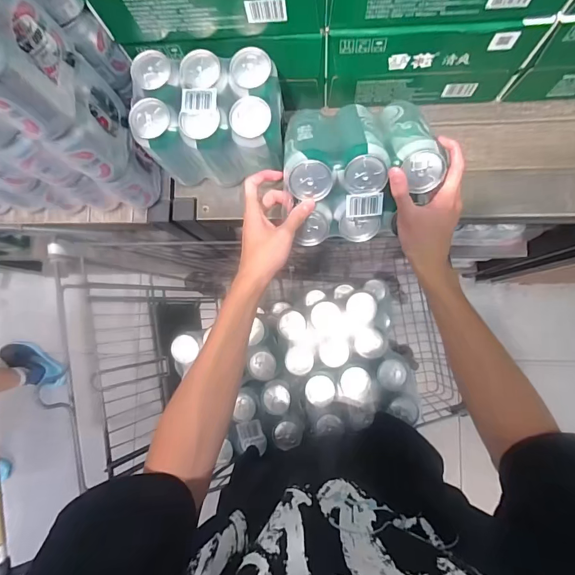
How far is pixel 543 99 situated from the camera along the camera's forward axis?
2.037 ft

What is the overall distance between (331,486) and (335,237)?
0.963 feet

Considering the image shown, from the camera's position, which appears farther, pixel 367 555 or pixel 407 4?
pixel 407 4

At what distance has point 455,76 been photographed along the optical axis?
569 mm

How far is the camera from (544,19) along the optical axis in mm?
469

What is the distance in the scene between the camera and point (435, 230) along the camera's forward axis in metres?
0.463

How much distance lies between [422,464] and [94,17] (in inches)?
27.11

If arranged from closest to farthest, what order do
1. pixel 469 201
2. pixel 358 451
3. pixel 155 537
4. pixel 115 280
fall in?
pixel 155 537
pixel 358 451
pixel 469 201
pixel 115 280

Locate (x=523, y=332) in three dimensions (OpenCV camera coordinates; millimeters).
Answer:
(820, 156, 1357)

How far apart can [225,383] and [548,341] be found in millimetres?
1352

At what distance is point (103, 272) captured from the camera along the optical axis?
1301mm

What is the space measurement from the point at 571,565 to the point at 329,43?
1.939ft

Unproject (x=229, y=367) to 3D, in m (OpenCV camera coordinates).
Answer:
(-0.063, 0.088, 0.430)

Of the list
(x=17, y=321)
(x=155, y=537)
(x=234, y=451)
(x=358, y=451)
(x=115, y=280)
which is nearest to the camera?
(x=155, y=537)

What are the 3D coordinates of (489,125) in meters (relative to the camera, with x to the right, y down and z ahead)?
(0.327, -0.262, 0.634)

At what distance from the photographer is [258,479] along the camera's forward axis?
562mm

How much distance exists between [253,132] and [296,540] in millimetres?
444

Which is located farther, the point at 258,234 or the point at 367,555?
the point at 258,234

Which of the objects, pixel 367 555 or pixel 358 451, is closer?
pixel 367 555

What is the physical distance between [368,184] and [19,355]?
1494 mm

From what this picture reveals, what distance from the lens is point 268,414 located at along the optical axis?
0.699 m

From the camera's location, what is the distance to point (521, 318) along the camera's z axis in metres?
1.354

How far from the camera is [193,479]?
0.380 m
